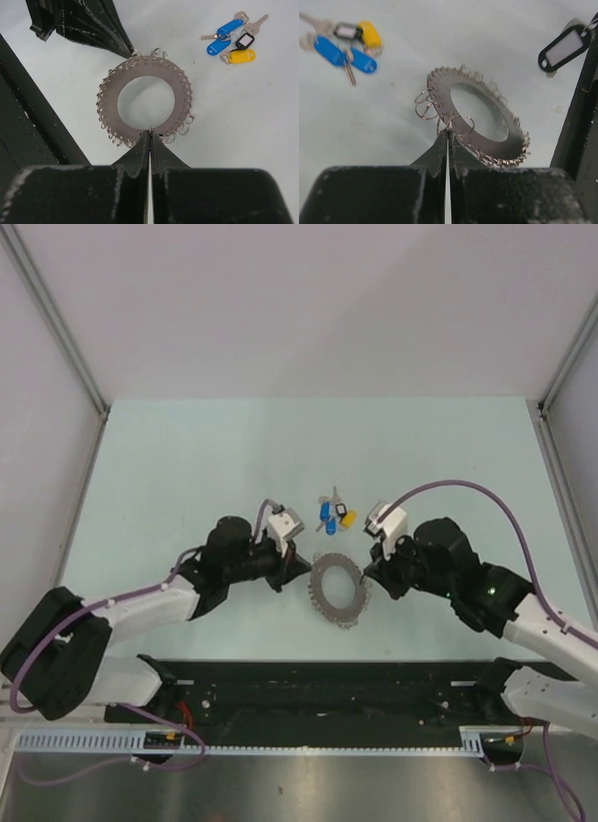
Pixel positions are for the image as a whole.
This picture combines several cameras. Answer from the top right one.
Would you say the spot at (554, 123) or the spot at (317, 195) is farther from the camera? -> The spot at (554, 123)
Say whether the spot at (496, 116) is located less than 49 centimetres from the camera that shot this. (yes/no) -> Yes
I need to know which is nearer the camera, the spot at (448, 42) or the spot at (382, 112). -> The spot at (382, 112)
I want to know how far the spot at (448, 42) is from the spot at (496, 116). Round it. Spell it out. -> Fourteen centimetres
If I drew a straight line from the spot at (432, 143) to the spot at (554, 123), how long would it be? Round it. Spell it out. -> Nineteen centimetres
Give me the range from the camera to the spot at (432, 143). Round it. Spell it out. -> Twenty-three centimetres
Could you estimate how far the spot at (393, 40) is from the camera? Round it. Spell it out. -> Twenty-seven centimetres
